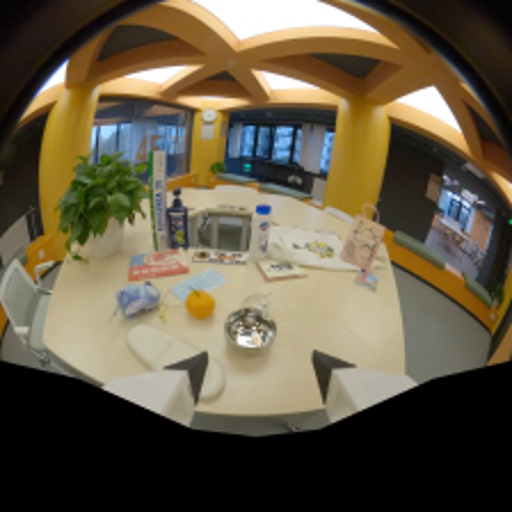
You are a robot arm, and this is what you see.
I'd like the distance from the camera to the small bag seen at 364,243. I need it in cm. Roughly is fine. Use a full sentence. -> In this image, the depth of the small bag seen at 364,243 is roughly 76 cm.
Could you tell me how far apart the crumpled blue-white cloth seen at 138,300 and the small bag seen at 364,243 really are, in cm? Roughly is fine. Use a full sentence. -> The real-world distance between the crumpled blue-white cloth seen at 138,300 and the small bag seen at 364,243 is approximately 84 cm.
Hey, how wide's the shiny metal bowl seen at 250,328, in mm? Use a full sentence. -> In reality, the shiny metal bowl seen at 250,328 is 107 mm wide.
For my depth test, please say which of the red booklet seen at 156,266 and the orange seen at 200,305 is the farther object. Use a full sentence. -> When the red booklet seen at 156,266 and the orange seen at 200,305 are compared by camera distance, the farther is the red booklet.
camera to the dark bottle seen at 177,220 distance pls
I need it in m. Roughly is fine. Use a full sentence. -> The dark bottle seen at 177,220 lies at roughly 0.68 m from the camera.
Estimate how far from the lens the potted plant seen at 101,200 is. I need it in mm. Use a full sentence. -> The potted plant seen at 101,200 lies at roughly 455 mm from the camera.
